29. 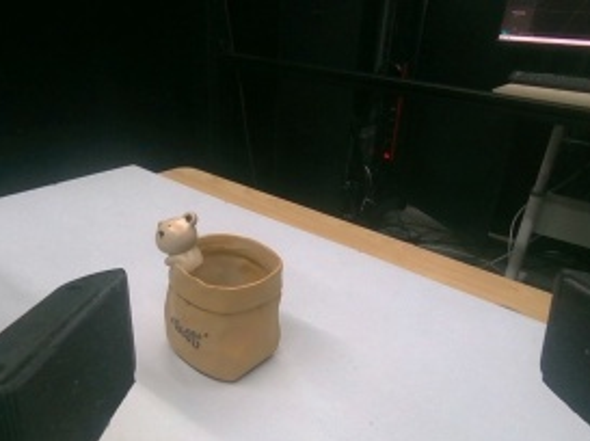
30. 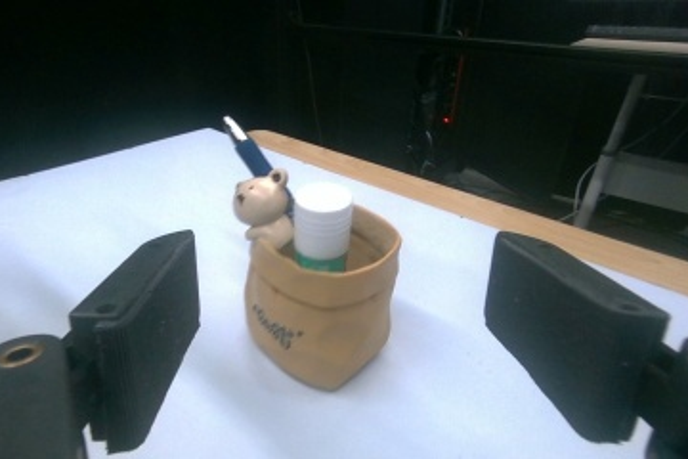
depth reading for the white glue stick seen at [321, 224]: 6.9 inches
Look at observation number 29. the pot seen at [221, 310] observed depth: 11.4 inches
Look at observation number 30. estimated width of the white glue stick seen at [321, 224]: 1.0 inches
